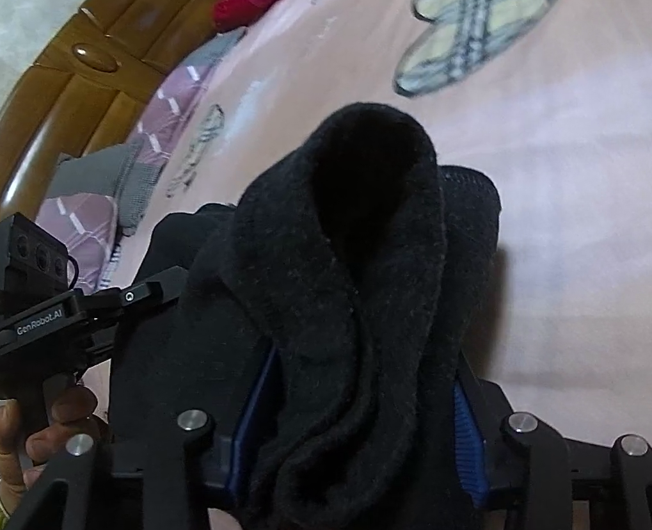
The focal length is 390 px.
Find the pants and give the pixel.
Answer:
(359,271)

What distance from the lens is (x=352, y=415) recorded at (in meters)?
0.088

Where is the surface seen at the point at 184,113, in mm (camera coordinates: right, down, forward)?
(-352, -364, 872)

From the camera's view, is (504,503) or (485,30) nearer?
(504,503)

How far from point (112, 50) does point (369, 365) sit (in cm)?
143.6

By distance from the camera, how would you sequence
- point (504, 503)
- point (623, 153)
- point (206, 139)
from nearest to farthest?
point (504, 503), point (623, 153), point (206, 139)

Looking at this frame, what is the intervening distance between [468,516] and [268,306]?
0.079 metres

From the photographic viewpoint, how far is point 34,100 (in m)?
0.905

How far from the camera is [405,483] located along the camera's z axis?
0.089 meters

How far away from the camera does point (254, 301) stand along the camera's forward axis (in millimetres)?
104

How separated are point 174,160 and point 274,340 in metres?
0.788

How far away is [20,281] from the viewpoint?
0.656ft

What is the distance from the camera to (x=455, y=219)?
0.392ft

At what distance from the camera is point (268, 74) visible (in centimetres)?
54.8

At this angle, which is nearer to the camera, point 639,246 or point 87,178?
point 639,246

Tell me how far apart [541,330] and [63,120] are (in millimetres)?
1315

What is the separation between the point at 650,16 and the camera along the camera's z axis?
123 mm

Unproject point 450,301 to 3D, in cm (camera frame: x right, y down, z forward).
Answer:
(3.5, 1.0, 10.6)
